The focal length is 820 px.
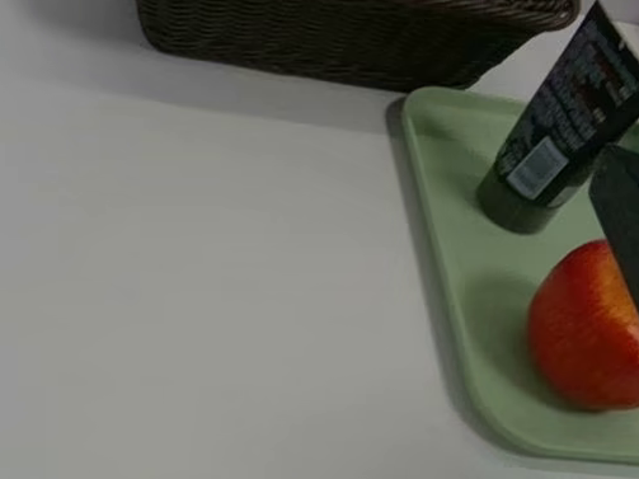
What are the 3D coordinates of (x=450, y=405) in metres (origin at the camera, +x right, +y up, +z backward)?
(0.062, -0.081, -0.421)

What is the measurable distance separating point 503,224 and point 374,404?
16.0 cm

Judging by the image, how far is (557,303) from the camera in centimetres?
42.0

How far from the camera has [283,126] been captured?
51.5cm

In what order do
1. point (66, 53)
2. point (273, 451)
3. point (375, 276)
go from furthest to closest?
point (66, 53), point (375, 276), point (273, 451)

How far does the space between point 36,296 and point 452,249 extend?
0.236 meters

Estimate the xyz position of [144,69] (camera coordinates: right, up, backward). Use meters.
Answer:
(-0.113, 0.109, -0.510)

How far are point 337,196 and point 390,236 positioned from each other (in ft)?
0.128

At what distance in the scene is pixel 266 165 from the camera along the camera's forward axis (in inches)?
19.23

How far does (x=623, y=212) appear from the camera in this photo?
0.400 feet

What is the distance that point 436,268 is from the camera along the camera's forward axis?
0.477 meters

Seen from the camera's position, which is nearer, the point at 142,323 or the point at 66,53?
the point at 142,323

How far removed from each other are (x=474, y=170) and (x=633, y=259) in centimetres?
42.5

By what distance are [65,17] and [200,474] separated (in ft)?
1.051

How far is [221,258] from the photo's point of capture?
17.09 inches

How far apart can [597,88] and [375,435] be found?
8.41 inches

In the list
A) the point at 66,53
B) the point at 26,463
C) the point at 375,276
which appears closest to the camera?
the point at 26,463

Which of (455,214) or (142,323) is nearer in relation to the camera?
(142,323)

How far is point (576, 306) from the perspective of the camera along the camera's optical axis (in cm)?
40.7

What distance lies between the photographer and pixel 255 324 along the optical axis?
41.5cm

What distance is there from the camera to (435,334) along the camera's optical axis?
0.446 metres

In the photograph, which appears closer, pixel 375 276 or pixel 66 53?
pixel 375 276

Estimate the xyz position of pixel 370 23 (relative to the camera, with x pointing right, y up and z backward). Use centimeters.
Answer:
(3.0, 13.3, -50.4)
